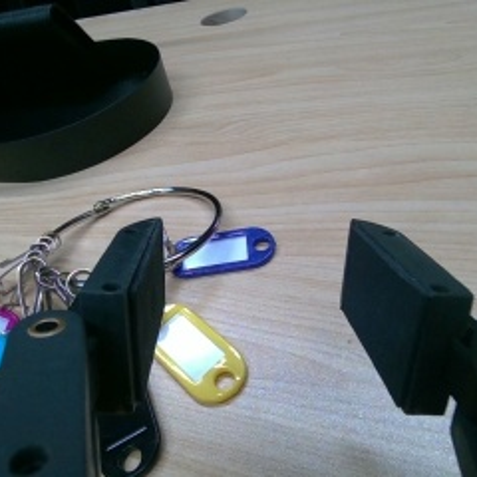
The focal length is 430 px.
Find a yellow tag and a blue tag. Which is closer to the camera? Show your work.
Yellow tag: pixel (201, 360), depth ~ 14.9 cm
Blue tag: pixel (239, 249), depth ~ 18.3 cm
Comparison: 14.9 < 18.3
Closer to the camera: yellow tag
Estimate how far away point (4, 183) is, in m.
0.28
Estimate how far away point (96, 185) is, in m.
0.26
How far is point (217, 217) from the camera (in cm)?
18.7
